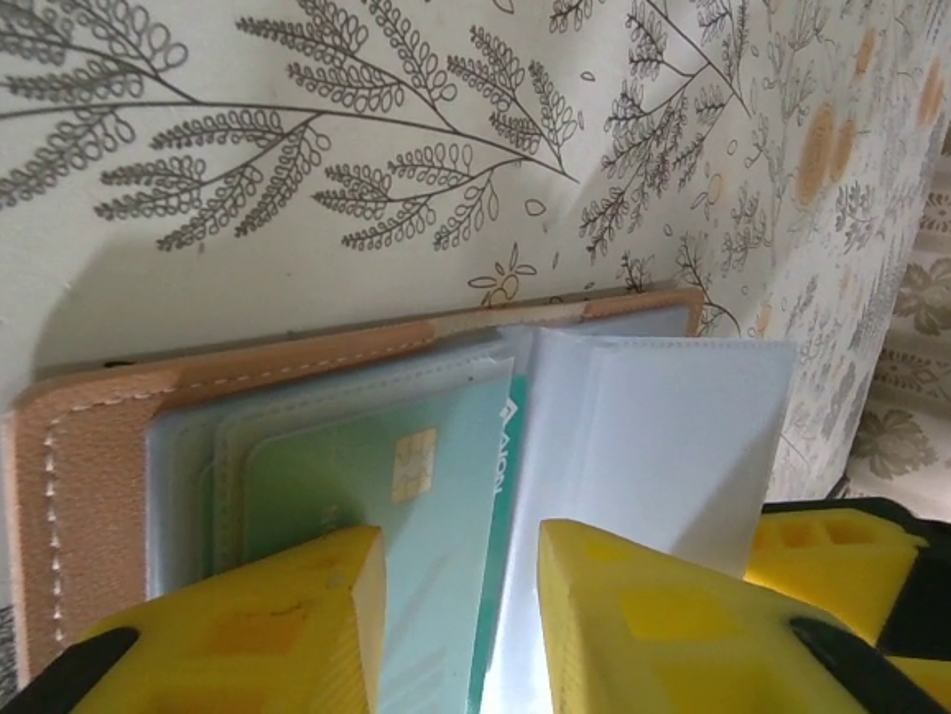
Suppose the image is mirrored so that its top and bottom trade places. Is the card holder at <73, 433> then on the left or right side?

left

Rotating the image by a full turn, which half holds the card holder at <73, 433>, left or right?

left

